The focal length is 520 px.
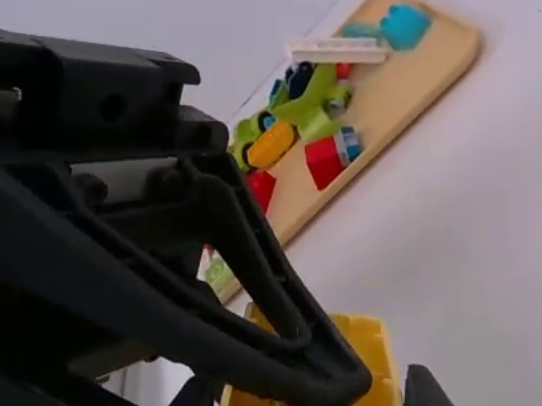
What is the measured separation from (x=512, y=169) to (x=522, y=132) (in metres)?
0.030

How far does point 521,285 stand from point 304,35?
0.587 m

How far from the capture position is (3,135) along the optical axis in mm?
119

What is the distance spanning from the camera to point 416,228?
0.359 meters

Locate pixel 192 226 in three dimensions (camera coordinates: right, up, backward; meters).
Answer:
(-0.020, -0.006, -0.137)

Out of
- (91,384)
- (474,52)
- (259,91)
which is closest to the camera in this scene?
(91,384)

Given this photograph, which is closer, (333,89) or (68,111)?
(68,111)

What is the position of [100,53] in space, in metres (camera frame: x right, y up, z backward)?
(-0.042, 0.037, -0.132)

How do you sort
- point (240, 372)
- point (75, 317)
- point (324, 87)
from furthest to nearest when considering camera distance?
1. point (324, 87)
2. point (75, 317)
3. point (240, 372)

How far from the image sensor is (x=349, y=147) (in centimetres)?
46.0

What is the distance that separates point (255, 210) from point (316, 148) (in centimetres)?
35.1

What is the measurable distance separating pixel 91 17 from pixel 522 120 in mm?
609

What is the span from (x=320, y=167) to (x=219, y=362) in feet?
1.263

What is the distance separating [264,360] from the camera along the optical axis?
92mm

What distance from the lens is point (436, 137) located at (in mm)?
400

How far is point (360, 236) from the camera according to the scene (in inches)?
15.83

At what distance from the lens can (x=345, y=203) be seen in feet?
1.455

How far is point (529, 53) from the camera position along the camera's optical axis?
370 millimetres

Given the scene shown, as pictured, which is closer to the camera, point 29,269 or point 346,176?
point 29,269

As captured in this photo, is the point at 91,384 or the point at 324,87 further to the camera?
the point at 324,87

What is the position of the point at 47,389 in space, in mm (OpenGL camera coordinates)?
(-47, -39, -111)

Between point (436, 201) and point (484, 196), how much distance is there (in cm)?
3.8

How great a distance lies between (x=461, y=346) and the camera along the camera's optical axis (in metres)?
0.278
